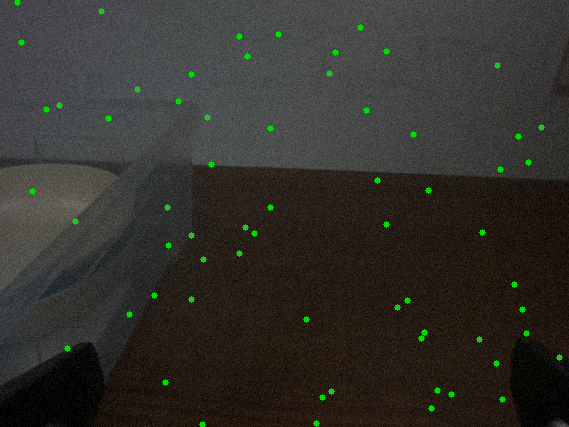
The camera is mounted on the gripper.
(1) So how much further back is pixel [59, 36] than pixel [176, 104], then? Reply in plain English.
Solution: The offset in depth of pixel [59, 36] relative to pixel [176, 104] is 13.9 centimetres.
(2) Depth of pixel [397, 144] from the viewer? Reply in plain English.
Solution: The camera sees pixel [397, 144] at a depth of 59.4 centimetres.
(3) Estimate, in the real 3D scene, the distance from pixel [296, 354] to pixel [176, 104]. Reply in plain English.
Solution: Pixel [296, 354] and pixel [176, 104] are 26.9 centimetres apart.
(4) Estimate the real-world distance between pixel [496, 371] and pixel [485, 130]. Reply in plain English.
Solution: Straight-line distance, pixel [496, 371] to pixel [485, 130]: 38.7 centimetres.
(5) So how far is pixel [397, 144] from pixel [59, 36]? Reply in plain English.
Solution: Measured in 3D, the distance from pixel [397, 144] to pixel [59, 36] is 48.9 centimetres.
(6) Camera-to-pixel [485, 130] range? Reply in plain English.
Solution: The scene depth at pixel [485, 130] is 57.5 centimetres.
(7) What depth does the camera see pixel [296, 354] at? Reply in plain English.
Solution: The z-distance from the camera to pixel [296, 354] is 31.0 centimetres.
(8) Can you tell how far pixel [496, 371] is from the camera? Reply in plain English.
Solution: From the lens, pixel [496, 371] is about 29.7 centimetres away.
